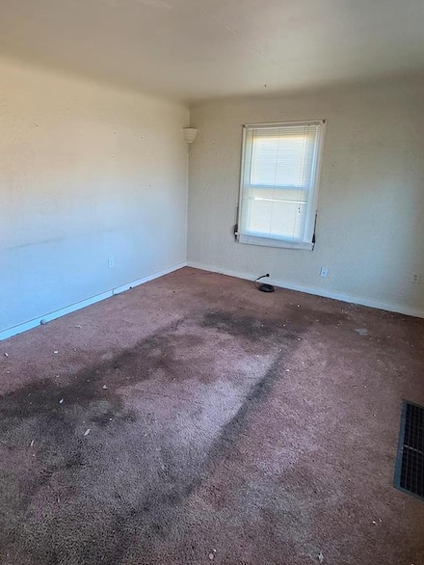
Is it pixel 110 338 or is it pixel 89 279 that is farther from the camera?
pixel 89 279

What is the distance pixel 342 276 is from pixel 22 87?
3.75 m

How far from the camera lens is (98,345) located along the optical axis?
2868mm

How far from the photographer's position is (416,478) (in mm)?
1916

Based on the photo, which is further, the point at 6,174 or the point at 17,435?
the point at 6,174

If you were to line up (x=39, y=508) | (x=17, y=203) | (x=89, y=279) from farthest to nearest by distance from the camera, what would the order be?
1. (x=89, y=279)
2. (x=17, y=203)
3. (x=39, y=508)

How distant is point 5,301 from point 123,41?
2.29m

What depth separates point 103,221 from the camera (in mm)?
3580

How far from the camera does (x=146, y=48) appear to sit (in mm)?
2120

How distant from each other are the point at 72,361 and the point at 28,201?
57.2 inches

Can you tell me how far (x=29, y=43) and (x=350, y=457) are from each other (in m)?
3.17

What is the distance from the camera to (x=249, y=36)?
6.44 feet

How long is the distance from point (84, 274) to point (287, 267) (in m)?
2.49

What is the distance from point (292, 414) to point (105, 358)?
1.44 metres

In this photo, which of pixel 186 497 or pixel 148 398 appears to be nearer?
pixel 186 497

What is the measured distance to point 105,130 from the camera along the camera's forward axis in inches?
130

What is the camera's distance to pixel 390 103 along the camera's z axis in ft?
11.0

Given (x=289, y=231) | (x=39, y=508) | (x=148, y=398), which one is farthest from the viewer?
(x=289, y=231)

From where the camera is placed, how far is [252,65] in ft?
8.44

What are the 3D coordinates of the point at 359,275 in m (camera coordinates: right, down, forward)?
(1.62, -0.11, 3.95)

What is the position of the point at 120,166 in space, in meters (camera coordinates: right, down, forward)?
(-1.04, -1.33, 3.60)

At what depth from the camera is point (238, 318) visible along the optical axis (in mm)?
3524

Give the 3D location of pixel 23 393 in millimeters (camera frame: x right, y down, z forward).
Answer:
(-1286, 743, 2250)
